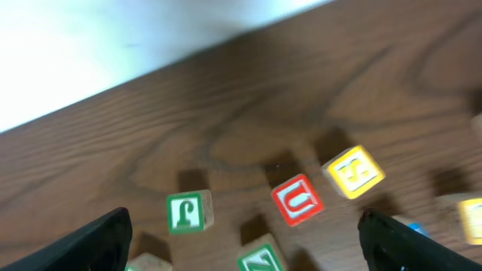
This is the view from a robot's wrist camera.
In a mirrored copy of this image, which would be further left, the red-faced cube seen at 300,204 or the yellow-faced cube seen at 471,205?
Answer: the yellow-faced cube
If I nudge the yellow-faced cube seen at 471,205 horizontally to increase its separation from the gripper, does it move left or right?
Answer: right
